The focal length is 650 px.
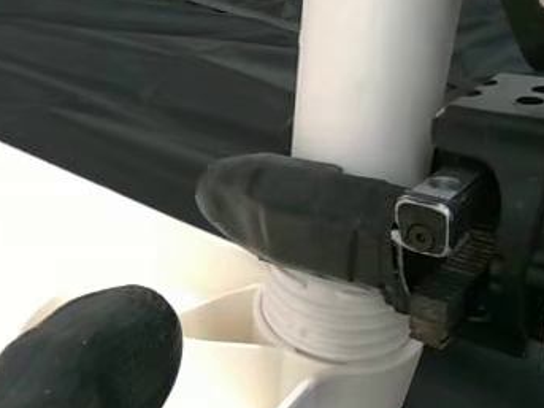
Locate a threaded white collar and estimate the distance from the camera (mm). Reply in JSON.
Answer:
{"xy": [333, 334], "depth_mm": 160}

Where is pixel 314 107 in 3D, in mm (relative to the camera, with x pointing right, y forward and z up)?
(10, 145, 21)

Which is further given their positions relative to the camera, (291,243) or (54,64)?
(54,64)

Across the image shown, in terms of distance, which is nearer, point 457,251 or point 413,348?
point 457,251

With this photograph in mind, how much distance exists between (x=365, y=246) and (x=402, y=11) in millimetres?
48

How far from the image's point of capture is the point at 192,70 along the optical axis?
0.425 metres

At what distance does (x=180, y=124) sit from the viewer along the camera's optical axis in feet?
1.172

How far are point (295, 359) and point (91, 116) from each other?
23.9cm

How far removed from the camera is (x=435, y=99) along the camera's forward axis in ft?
0.466

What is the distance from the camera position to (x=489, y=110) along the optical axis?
0.125 m

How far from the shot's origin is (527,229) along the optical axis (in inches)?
4.54

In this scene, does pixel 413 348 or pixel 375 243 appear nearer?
pixel 375 243

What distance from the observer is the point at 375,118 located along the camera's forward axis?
13.9 cm

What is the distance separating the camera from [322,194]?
0.135 m

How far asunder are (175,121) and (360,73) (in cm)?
23.6

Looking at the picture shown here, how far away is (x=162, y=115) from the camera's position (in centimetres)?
36.6

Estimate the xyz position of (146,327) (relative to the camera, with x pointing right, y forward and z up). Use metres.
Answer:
(-0.017, 0.086, -0.017)

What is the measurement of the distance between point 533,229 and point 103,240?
5.99 inches
